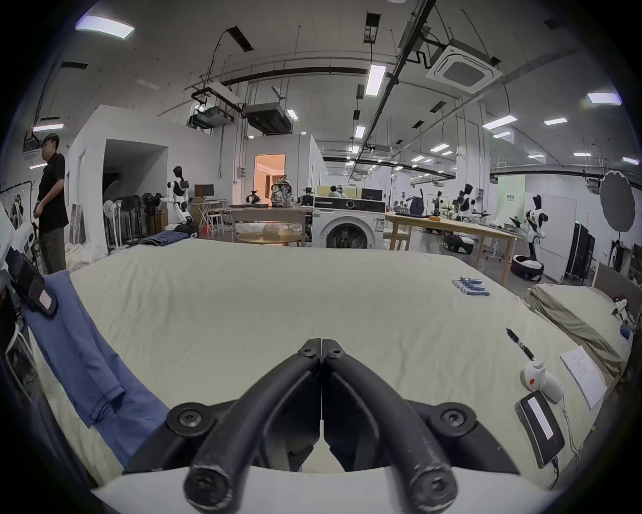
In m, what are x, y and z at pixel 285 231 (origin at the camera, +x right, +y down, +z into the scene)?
(-0.415, -0.297, 2.159)

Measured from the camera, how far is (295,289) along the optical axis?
0.559m

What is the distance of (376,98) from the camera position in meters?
5.650

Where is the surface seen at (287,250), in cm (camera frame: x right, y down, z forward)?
(-17.3, -3.2, 96.0)

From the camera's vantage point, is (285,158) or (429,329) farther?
(285,158)

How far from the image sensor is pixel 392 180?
751.1 centimetres

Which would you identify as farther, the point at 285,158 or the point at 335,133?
the point at 335,133

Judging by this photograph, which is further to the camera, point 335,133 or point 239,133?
point 335,133

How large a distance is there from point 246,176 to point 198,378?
7087mm

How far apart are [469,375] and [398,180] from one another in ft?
27.920

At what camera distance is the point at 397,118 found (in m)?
6.873

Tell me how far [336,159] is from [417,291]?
832.3cm

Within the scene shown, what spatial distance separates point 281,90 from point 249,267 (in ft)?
26.028

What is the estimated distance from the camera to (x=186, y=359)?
0.846 ft

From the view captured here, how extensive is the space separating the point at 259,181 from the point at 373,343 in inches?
285.24

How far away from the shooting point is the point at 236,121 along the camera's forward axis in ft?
15.995

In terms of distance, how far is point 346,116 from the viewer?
7.155m

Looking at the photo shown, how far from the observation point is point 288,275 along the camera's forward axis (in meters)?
0.652

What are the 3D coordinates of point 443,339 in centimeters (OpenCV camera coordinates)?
(27.2, 18.3, 34.1)

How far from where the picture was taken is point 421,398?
21.7cm

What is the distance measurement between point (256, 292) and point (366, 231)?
1179mm

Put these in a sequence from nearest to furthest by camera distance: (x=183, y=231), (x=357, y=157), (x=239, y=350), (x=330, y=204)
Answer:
(x=239, y=350) < (x=330, y=204) < (x=183, y=231) < (x=357, y=157)

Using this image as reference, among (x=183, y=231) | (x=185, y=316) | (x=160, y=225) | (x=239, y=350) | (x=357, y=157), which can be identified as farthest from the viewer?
(x=357, y=157)
